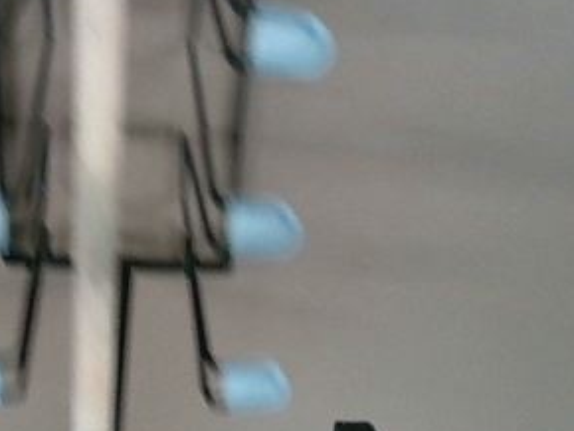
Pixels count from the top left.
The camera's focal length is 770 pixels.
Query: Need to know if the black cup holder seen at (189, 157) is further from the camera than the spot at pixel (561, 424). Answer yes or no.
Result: no
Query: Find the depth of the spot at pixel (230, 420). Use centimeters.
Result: 51.5 centimeters
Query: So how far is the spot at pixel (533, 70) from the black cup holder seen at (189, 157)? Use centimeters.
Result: 18.5 centimeters
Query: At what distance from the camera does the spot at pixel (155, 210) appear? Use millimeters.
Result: 429 millimeters
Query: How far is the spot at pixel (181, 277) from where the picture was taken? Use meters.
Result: 0.454 meters
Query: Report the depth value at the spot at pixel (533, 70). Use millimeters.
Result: 419 millimeters
